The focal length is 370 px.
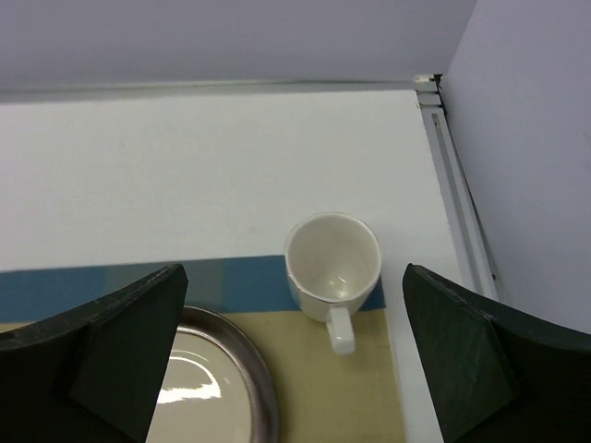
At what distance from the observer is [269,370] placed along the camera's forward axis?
1.199 ft

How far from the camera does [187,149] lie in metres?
0.513

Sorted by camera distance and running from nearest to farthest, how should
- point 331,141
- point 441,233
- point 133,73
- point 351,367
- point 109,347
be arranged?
point 109,347 → point 351,367 → point 441,233 → point 331,141 → point 133,73

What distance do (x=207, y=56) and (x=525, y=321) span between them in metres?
0.568

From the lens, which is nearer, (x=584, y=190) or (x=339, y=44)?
(x=584, y=190)

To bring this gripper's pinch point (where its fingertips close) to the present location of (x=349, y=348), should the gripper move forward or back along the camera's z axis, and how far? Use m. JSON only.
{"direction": "forward", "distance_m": 0.142}

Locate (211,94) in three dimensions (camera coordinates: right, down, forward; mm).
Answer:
(-126, -197, 569)

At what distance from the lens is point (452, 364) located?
10.3 centimetres

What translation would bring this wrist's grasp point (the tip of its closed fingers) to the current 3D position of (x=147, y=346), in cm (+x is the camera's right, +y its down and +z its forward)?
(-4.6, 1.9, -3.5)

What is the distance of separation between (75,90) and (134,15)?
18.8 centimetres

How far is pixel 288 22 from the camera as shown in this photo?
1.642 feet

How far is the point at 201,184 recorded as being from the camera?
0.483 meters

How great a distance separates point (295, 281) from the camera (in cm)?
29.8

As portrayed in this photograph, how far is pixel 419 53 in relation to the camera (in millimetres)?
547

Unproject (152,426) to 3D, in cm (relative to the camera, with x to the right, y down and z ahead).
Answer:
(-13.2, 19.6, 34.1)

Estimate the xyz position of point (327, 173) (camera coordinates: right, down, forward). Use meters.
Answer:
(0.047, -0.061, 0.485)

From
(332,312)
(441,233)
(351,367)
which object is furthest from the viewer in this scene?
(441,233)

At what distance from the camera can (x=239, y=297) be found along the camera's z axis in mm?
403

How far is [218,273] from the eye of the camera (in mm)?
418

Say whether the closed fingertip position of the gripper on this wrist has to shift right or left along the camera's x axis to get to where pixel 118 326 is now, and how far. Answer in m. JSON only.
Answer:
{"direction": "left", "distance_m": 0.046}

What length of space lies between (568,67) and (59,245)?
1.892 ft

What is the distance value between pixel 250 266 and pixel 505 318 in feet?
1.152

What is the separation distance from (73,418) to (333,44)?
0.557 meters

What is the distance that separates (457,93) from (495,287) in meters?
0.292

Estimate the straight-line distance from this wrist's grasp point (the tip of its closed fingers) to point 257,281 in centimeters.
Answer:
26.9

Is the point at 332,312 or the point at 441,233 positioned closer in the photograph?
the point at 332,312
